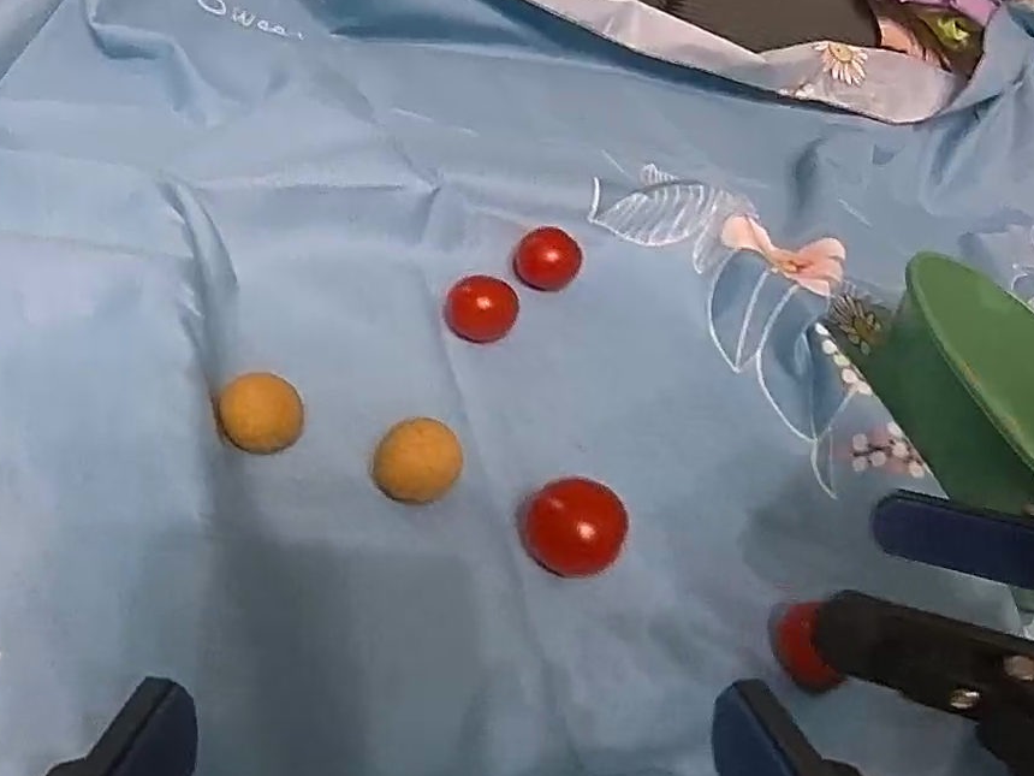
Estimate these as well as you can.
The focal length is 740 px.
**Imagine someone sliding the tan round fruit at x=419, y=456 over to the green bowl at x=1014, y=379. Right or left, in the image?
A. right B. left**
A

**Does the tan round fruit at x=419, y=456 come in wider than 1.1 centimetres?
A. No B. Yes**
B

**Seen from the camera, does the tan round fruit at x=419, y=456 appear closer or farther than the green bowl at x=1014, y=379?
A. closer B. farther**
A

